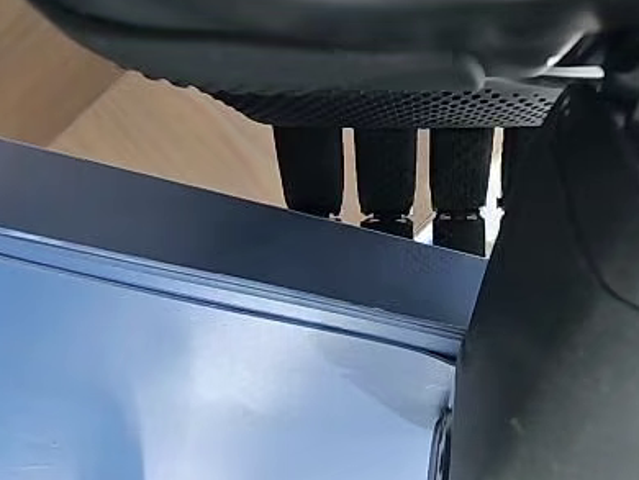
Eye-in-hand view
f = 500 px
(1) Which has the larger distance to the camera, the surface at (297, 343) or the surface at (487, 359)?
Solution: the surface at (297, 343)
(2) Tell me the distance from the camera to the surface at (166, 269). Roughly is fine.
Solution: 10 cm
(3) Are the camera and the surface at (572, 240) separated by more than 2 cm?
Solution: yep
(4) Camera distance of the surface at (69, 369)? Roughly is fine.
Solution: 12 cm
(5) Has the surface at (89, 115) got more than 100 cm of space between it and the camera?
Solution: nope
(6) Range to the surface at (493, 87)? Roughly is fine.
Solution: 8 cm
